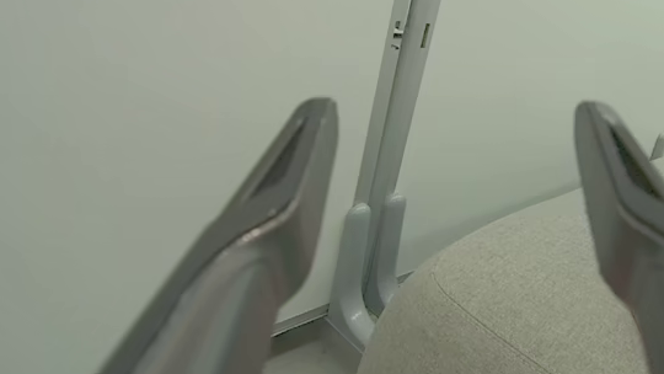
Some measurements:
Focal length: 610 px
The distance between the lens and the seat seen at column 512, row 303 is 51.7 centimetres.
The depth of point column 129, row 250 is 66.4 centimetres.
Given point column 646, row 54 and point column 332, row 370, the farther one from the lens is point column 646, row 54.
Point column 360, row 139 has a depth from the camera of 79.0 centimetres.
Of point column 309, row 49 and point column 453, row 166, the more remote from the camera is point column 453, row 166.
